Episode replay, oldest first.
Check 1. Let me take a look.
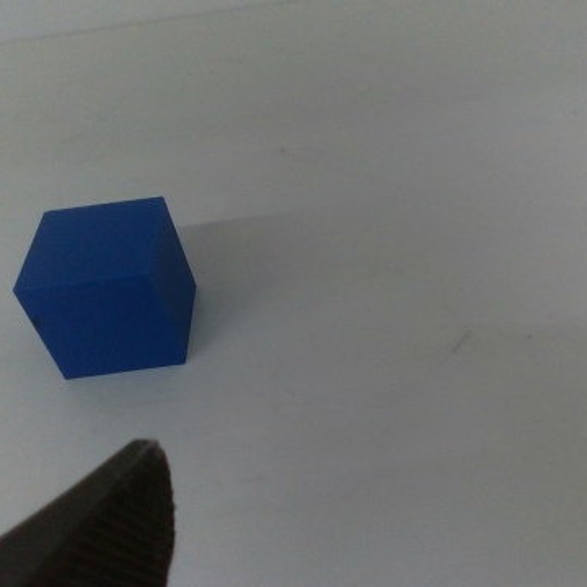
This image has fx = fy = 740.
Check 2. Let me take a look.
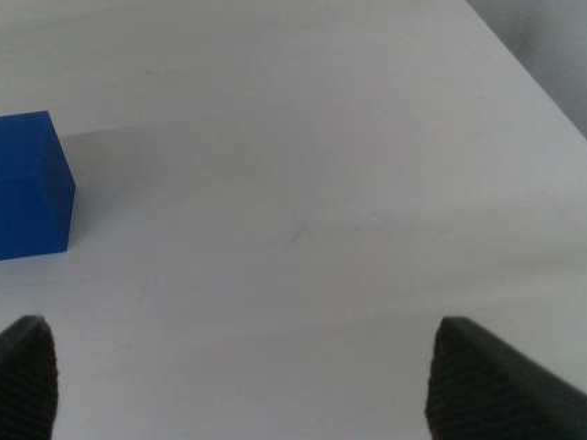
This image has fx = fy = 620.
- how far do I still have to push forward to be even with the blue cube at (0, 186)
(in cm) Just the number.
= 15.8
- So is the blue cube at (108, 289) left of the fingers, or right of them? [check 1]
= left
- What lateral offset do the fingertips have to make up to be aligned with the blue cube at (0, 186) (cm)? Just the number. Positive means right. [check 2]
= -10.0
